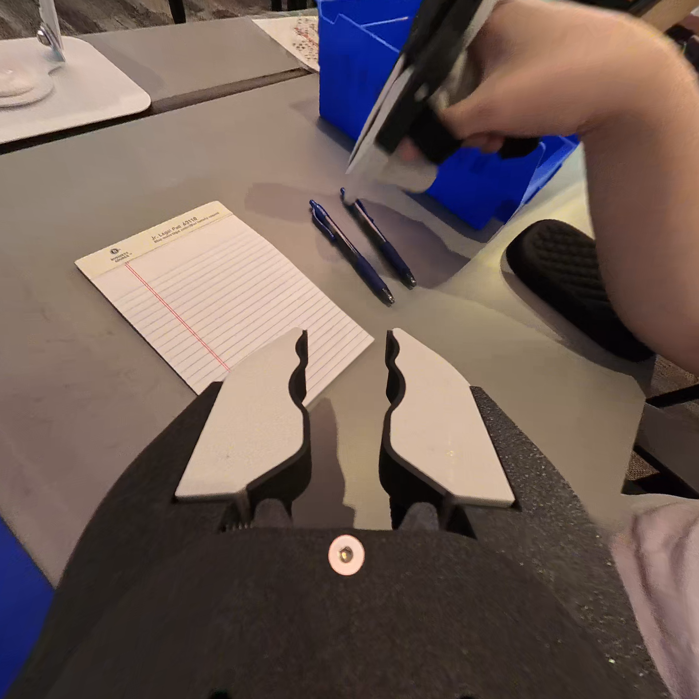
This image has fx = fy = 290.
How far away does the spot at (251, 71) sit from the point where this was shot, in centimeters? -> The spot at (251, 71) lies at roughly 40.6 centimeters from the camera.
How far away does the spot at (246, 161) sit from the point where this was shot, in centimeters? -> The spot at (246, 161) lies at roughly 32.0 centimeters from the camera.
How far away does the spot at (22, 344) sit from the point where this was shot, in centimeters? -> The spot at (22, 344) lies at roughly 19.3 centimeters from the camera.
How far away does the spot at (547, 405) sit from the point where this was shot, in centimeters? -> The spot at (547, 405) lies at roughly 25.7 centimeters from the camera.
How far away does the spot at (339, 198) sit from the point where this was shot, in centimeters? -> The spot at (339, 198) lies at roughly 32.3 centimeters from the camera.
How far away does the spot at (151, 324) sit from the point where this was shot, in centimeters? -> The spot at (151, 324) lies at roughly 21.6 centimeters from the camera.
